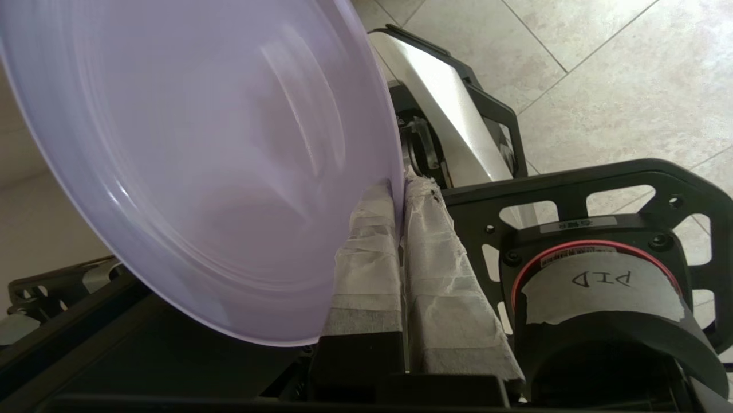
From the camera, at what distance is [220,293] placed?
7.69 inches

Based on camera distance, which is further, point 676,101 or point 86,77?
point 676,101

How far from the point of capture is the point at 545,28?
0.763 metres

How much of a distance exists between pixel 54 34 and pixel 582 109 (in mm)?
908

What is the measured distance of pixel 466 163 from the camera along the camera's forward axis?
69.5cm

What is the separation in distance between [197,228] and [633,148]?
0.934m

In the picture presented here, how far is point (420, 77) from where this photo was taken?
647mm

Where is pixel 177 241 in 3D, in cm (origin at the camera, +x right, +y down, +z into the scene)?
(-10.6, 1.8, 20.3)

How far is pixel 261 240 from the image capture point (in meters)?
0.197

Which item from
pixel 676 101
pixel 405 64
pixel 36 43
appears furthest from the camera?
pixel 676 101

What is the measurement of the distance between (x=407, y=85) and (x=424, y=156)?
15.8cm

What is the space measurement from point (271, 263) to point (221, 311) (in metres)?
0.035

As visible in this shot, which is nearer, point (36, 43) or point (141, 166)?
point (36, 43)

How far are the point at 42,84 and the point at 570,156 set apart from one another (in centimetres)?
94.4

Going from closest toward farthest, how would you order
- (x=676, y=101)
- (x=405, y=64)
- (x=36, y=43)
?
(x=36, y=43)
(x=405, y=64)
(x=676, y=101)

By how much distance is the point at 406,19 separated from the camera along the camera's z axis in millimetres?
844

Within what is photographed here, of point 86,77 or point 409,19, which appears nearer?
point 86,77

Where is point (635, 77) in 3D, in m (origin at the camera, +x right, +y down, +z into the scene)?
(0.553, -0.272, 0.752)

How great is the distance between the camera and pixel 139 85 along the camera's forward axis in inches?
7.06

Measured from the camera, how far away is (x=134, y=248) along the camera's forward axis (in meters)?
0.197

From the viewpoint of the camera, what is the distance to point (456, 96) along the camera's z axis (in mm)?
657

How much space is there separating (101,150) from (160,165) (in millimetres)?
29

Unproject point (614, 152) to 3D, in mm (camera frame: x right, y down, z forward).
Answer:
(563, -129, 833)
